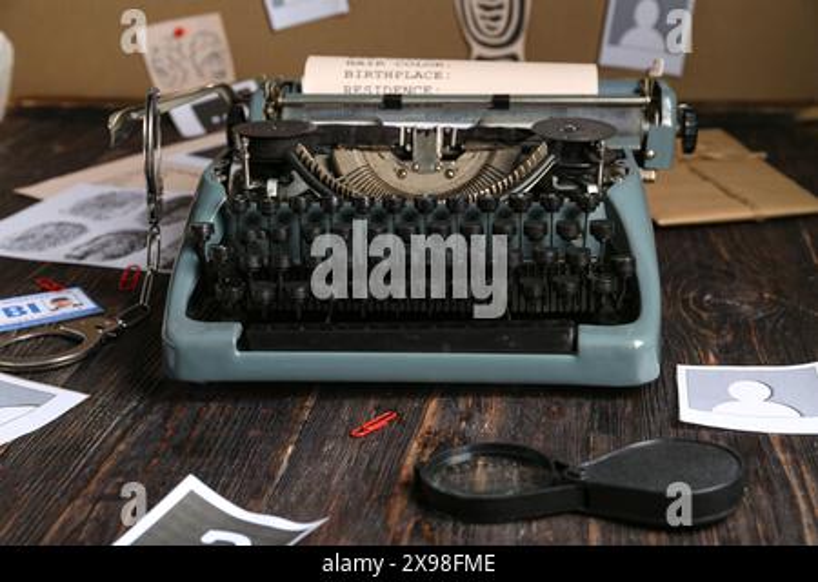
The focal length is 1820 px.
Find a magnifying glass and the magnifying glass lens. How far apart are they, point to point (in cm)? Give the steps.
Magnifying glass: pixel (588, 482), depth ≈ 94.1 cm
Magnifying glass lens: pixel (491, 475), depth ≈ 97.8 cm
Offset in the image plane ≈ 4.8 cm
Depth offset = 97.8 − 94.1 = 3.7 cm
Distance = √(offset in the image plane² + depth offset²) = √(4.8² + 3.7²) = 6.1 cm
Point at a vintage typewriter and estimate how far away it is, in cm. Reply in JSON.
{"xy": [428, 193], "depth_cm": 118.6}
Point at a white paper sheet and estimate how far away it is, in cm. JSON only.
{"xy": [444, 79], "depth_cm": 125.4}
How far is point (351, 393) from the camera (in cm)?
107.3
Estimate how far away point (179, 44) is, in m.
1.62
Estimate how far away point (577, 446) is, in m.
1.01
